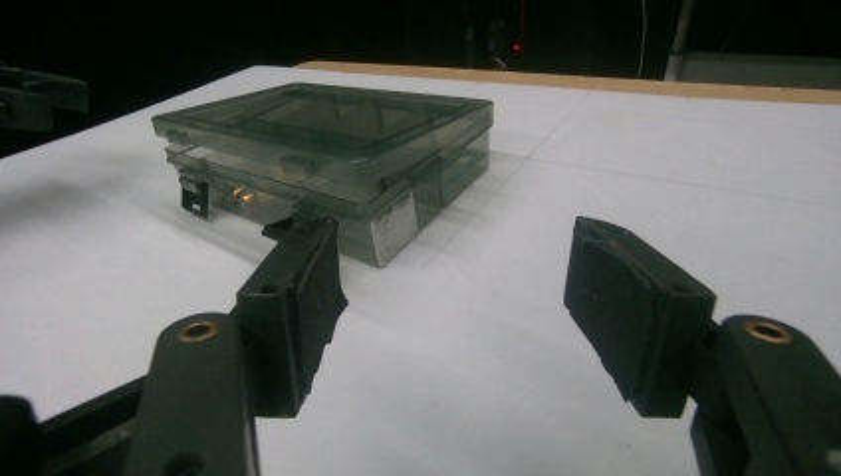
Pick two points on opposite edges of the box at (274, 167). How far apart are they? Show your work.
Physical span ≈ 21.0 cm
Opposite edges: (167, 158), (466, 185)
Span in pixels = √((466 − 167)² + (185 − 158)²) = 300 px
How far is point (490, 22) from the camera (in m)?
1.851
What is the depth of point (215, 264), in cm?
25.5
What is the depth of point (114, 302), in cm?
23.7
